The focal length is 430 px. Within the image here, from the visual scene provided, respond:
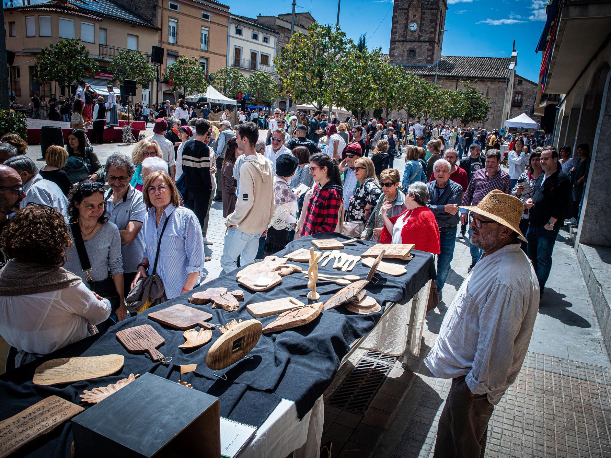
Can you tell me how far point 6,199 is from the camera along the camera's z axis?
9.89 feet

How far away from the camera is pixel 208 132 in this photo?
7087 millimetres

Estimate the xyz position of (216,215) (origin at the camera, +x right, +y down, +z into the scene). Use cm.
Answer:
(-191, -29, 923)

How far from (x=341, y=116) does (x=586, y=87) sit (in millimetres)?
31510

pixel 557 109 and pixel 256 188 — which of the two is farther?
pixel 557 109

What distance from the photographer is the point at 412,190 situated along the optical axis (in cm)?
423

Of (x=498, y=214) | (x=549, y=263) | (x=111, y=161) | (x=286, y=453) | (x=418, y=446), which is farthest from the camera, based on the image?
(x=549, y=263)

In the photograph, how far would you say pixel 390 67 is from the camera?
2942 centimetres

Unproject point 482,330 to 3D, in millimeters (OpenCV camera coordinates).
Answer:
(986, 569, 2389)

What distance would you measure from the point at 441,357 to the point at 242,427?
137 centimetres

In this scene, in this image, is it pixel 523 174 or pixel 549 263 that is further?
pixel 523 174

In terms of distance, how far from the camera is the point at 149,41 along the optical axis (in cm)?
3820

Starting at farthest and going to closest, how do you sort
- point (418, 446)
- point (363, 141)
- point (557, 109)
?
point (557, 109) → point (363, 141) → point (418, 446)

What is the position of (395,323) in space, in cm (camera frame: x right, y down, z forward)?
(83, 87, 395)

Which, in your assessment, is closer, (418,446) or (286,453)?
(286,453)

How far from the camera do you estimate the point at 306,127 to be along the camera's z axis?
29.6 feet

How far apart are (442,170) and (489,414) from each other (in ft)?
11.5

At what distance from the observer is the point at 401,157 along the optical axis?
77.8 ft

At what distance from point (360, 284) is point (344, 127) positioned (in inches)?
366

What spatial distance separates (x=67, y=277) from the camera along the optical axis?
2220 mm

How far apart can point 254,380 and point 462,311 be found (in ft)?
4.18

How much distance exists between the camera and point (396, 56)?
60613 mm

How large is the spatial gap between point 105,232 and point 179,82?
3478cm
